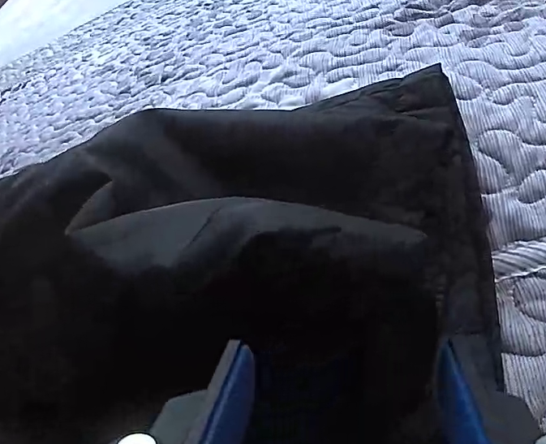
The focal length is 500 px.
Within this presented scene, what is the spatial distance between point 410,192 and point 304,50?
0.186 m

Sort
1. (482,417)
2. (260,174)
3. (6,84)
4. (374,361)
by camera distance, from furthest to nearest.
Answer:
1. (6,84)
2. (260,174)
3. (374,361)
4. (482,417)

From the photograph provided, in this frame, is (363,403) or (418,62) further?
(418,62)

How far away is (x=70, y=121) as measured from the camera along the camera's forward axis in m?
0.476

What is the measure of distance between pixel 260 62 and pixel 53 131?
251 mm

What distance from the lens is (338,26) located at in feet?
1.206

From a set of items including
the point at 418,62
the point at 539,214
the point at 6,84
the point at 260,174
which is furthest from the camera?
the point at 6,84

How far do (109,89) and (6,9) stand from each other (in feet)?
3.528

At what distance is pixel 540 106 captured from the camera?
9.15 inches

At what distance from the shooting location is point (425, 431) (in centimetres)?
15.8

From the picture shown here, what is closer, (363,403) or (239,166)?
(363,403)

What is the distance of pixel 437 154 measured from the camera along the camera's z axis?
0.222 metres

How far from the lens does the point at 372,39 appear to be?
338mm

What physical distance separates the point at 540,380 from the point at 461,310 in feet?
0.138

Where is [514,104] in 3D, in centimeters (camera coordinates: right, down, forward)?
(12.8, -6.5, 24.1)

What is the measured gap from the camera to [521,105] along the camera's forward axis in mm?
239

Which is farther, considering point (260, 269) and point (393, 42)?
point (393, 42)

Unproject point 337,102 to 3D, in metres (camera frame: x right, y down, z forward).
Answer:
(0.035, -0.067, 0.274)

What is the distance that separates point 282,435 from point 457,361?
0.303 feet

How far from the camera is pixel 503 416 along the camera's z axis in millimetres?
80

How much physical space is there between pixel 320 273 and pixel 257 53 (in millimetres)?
278

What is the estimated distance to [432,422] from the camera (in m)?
0.157

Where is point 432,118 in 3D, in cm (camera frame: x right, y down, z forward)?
(7.8, -5.2, 23.4)
